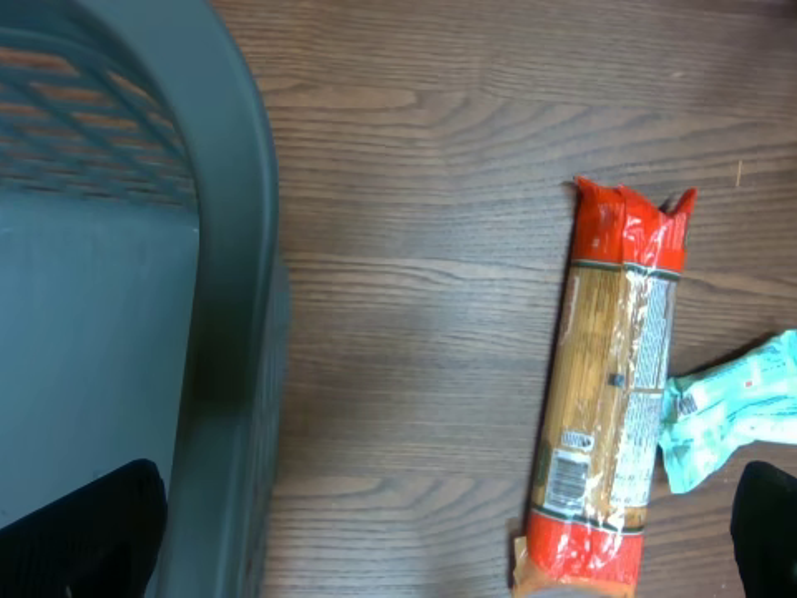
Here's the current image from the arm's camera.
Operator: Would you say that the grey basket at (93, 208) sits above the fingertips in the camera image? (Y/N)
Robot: Y.
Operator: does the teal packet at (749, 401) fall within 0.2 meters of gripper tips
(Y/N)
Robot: N.
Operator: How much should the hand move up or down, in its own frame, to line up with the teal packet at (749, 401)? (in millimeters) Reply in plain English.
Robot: The gripper's vertical error to the teal packet at (749, 401), expressed in its own frame, is 164 millimeters down.
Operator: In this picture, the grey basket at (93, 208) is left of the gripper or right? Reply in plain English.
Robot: The grey basket at (93, 208) lies to the gripper's left.
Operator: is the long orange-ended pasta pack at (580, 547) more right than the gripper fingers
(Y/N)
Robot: Y.
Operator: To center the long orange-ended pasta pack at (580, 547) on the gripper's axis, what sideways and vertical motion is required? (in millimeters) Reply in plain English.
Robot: In the gripper's own frame, pointing the fingers straight at the long orange-ended pasta pack at (580, 547) calls for a shift of 99 millimeters right and 250 millimeters down.
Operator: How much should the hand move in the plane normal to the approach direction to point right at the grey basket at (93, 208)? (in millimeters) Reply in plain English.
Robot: To center the grey basket at (93, 208) on the tool axis, the gripper moves 233 millimeters left and 30 millimeters down.
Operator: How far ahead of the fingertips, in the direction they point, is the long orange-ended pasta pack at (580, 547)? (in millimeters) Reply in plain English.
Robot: The along-axis distance from the fingertips to the long orange-ended pasta pack at (580, 547) works out to 192 millimeters.
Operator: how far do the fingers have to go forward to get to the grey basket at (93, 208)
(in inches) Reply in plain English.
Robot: Measured along the approach axis, the fingertips are short of the grey basket at (93, 208) by 11.0 inches.
